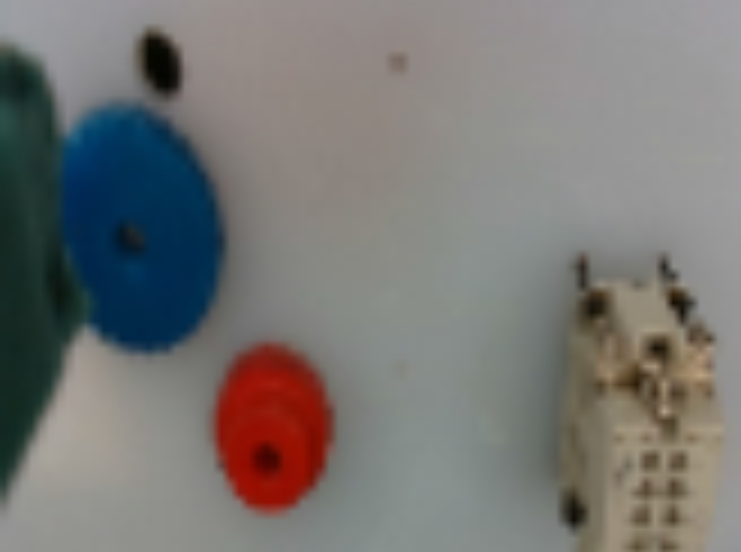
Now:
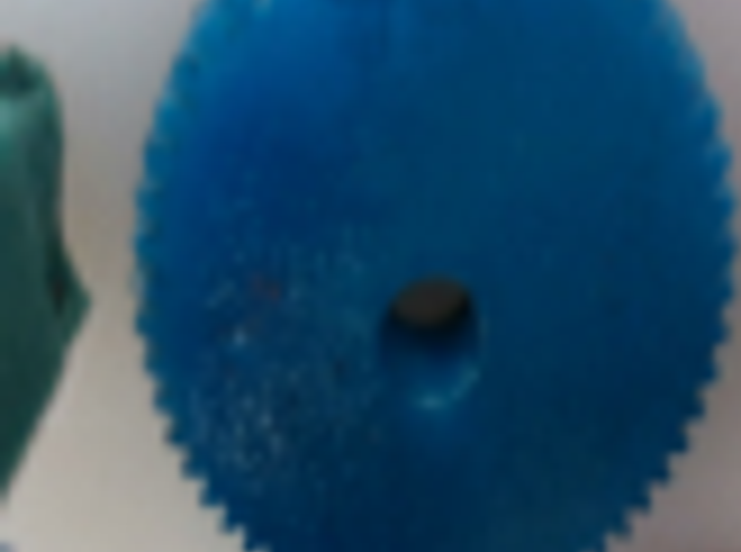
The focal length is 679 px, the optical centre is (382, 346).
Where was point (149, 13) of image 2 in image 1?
out of view
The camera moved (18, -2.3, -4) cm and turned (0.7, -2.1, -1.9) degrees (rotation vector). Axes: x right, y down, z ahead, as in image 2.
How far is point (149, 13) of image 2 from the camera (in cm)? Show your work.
Match in image 1: out of view, so can't triangulate
Depth ≈ 20.5 cm
